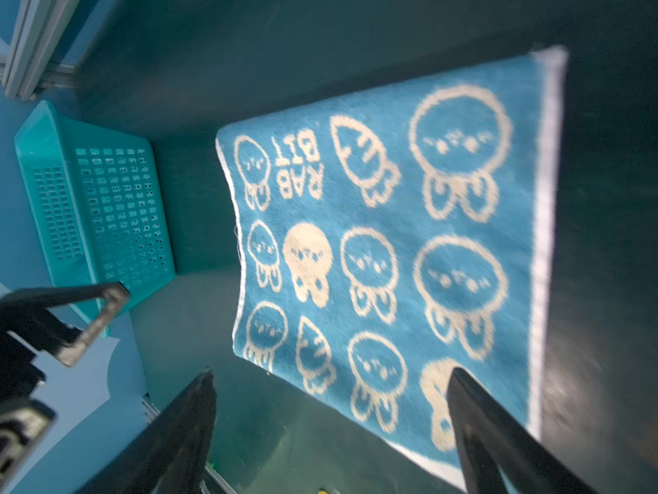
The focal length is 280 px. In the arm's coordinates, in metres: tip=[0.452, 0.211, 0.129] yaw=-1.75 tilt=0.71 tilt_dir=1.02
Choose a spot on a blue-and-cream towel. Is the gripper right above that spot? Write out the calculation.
Blue-and-cream towel: pixel (393, 187)
Going straight down, the gripper lands at: (424, 285)
Gap right in the picture ~ -0.024 m
Gap up in the picture ~ 0.058 m
Picture right, in the arm's axes = (cos(yaw), sin(yaw)) = (cos(-1.75), sin(-1.75)) = (-0.178, -0.984)
Picture up, in the arm's axes = (-sin(yaw), cos(yaw)) = (0.984, -0.178)
Move = gap right * picture right + gap up * picture up = -0.024 * (-0.178, -0.984) + 0.058 * (0.984, -0.178) = (0.061, 0.013) m
Goal = tip + move = (0.452, 0.211) + (0.061, 0.013) = (0.513, 0.224) m
Length of the move = sqrt(0.061**2 + 0.013**2) = 0.062 m
Lined up (within 0.02 m)? 0.062 >= 0.02, so no
